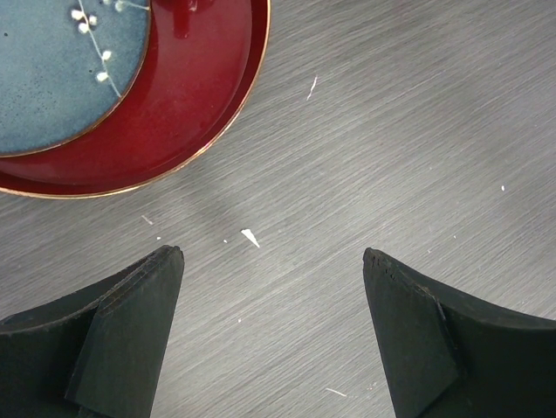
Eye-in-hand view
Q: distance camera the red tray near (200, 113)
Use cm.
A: Roughly 28.5 cm.
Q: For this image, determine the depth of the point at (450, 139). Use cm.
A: 35.3 cm or so.
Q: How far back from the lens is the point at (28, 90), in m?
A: The point at (28, 90) sits about 0.243 m away.
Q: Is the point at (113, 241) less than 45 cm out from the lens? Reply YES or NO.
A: YES.
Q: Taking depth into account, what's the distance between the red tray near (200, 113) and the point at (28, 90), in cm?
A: Around 12.1 cm.
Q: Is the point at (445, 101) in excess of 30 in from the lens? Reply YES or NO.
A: NO.
